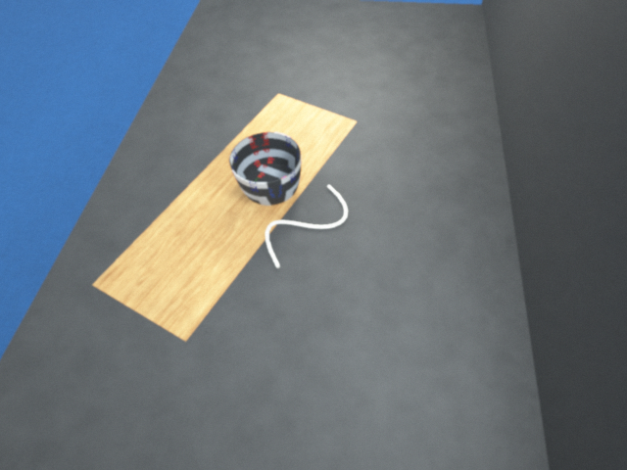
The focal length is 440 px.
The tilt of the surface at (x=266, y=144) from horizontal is 84°.
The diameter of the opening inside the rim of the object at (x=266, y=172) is 14 centimeters.
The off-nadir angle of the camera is 35°.
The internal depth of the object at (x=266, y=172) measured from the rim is 8 centimeters.
